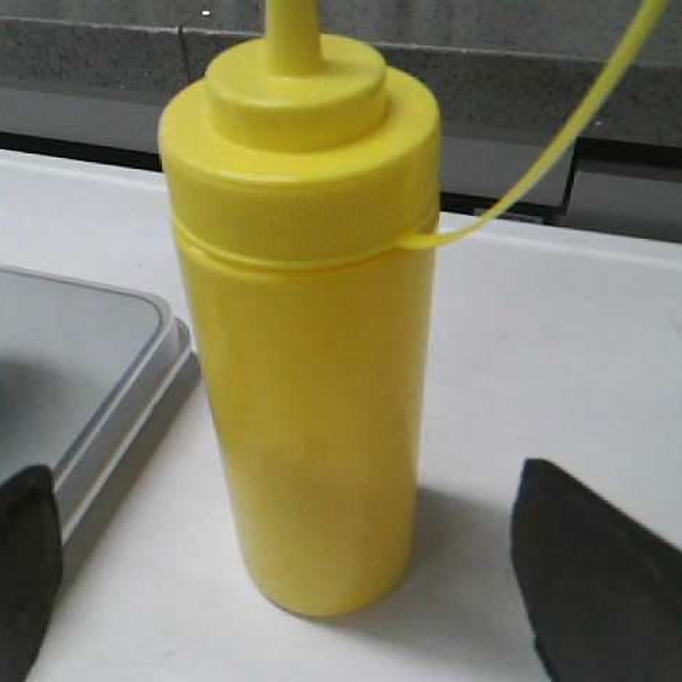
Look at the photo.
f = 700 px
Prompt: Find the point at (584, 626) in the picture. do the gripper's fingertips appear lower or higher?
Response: Higher.

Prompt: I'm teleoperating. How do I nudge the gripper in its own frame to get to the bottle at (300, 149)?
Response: Left by 0.0 cm / up by 5.5 cm / forward by 4.1 cm.

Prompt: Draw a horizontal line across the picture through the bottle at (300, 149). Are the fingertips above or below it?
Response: Below.

